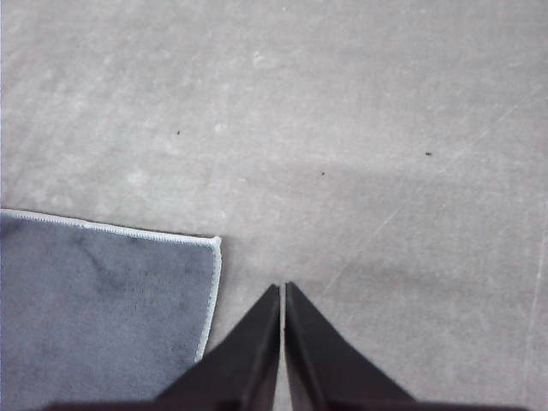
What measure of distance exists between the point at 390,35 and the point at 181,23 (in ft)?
0.747

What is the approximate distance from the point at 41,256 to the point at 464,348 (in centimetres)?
33.2

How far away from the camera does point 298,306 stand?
0.351 ft

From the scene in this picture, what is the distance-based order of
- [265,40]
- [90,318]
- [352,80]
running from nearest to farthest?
[90,318] → [352,80] → [265,40]

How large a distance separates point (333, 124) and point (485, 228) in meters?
0.150

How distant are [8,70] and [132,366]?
0.373 meters

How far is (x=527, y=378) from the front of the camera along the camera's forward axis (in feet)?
0.795

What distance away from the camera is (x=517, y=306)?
0.262m

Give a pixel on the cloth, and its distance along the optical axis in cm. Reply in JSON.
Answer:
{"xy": [95, 300], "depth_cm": 30.2}

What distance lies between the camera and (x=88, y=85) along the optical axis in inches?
16.20

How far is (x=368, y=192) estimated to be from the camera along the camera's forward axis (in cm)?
31.4

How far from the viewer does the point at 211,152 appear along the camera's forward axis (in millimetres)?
351

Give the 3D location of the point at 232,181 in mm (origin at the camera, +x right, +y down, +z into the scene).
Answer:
(-42, -20, 335)

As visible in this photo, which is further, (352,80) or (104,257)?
(352,80)

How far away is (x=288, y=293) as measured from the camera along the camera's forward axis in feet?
0.406

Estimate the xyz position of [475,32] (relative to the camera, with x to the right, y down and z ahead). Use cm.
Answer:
(18.7, -16.5, 37.4)

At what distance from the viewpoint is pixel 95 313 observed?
0.297 m

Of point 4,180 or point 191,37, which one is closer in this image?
point 4,180
